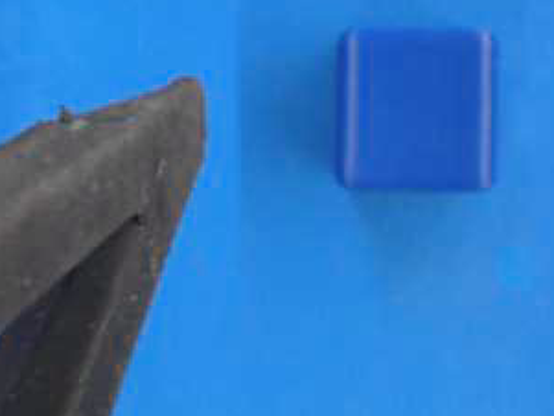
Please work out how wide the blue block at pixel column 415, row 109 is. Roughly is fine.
around 4 cm
